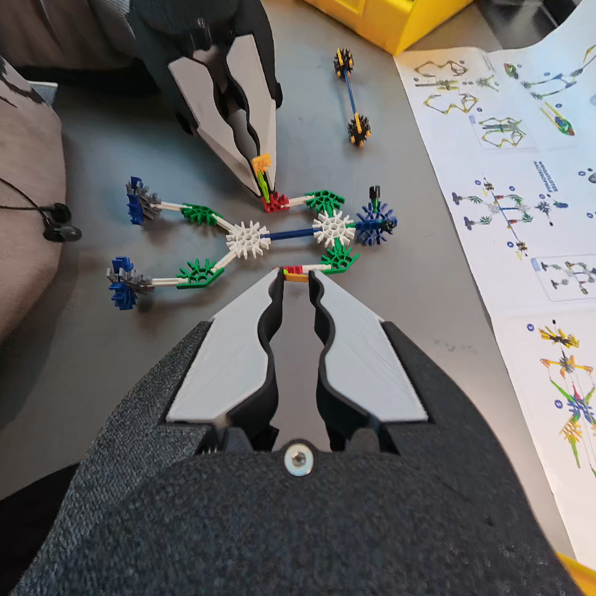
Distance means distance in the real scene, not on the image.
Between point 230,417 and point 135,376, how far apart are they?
0.533 feet

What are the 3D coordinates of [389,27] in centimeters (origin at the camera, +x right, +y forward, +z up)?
(11.3, 31.1, 33.4)

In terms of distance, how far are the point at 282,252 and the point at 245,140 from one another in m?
0.140

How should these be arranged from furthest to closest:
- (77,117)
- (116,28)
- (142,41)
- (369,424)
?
(77,117), (116,28), (142,41), (369,424)

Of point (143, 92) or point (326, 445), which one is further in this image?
point (143, 92)

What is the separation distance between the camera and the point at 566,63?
1.062 ft

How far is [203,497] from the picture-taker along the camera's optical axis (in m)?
0.046

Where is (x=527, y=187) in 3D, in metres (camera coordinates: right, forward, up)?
(0.253, 0.277, 0.122)

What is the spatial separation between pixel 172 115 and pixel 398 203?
0.262 metres

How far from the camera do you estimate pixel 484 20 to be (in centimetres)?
38.5

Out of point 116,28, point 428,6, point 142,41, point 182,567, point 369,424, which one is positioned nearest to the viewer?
point 182,567

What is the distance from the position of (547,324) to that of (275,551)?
0.953 feet

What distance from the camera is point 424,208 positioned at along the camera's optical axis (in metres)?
0.259

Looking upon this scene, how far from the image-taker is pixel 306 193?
0.252 metres

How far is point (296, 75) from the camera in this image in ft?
1.027

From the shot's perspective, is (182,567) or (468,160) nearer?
(182,567)

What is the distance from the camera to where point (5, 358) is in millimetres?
184

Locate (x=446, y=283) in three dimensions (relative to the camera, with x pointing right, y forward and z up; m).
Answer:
(0.137, 0.232, 0.014)

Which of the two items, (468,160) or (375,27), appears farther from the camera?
(375,27)

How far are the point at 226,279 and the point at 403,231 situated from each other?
175mm

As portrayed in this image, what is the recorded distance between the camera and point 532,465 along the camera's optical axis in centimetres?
18.5

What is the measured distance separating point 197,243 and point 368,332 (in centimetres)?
18.9

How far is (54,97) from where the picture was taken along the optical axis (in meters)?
0.272
